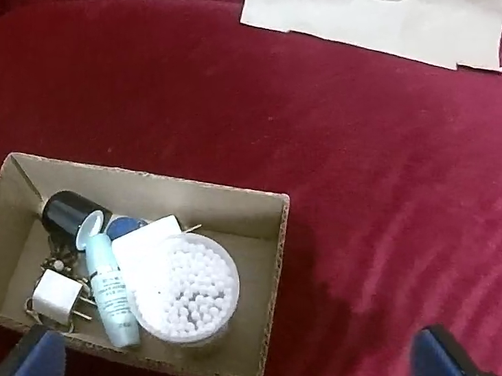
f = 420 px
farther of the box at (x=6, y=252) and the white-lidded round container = box
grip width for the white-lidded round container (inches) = 2.2
